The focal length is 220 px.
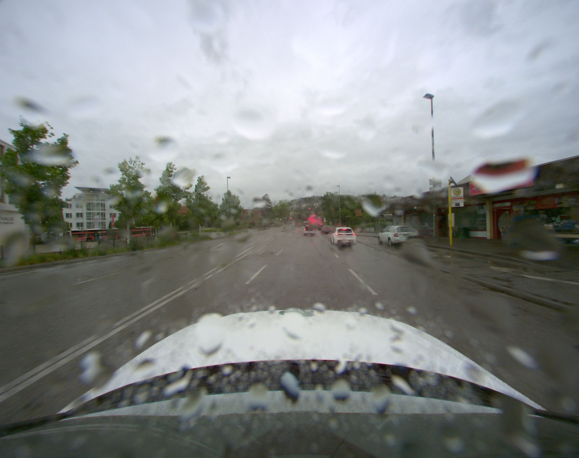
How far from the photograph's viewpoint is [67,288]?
560cm

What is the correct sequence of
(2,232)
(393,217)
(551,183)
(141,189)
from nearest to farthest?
(551,183) < (141,189) < (393,217) < (2,232)

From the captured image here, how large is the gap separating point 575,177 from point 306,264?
1271 cm

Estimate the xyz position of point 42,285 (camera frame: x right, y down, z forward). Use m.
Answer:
(-6.85, 1.55, 5.90)

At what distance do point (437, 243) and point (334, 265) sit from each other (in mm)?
9579

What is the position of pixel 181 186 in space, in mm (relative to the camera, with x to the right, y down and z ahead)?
(-10350, -3776, 19964)

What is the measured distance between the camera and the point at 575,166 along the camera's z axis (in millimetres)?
9714

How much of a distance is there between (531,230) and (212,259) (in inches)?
739

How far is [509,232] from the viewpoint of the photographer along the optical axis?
44.7 ft

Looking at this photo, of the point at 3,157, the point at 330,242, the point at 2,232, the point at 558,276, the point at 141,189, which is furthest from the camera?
the point at 2,232

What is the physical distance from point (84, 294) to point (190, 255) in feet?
20.8

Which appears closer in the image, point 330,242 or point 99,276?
point 99,276

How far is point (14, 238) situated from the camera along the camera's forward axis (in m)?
38.1

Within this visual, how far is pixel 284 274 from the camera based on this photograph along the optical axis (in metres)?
7.01

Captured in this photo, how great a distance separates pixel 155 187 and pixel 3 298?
17.0 m

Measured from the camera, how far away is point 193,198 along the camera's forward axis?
81.7 ft

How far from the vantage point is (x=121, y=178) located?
14.6 m

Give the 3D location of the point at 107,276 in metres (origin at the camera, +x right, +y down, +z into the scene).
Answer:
(-5.84, 1.52, 6.81)

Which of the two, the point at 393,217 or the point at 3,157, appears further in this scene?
the point at 393,217

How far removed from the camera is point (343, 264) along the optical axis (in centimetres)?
858

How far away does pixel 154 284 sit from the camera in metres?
5.90

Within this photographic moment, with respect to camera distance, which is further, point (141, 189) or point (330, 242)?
point (330, 242)

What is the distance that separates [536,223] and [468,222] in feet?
17.1
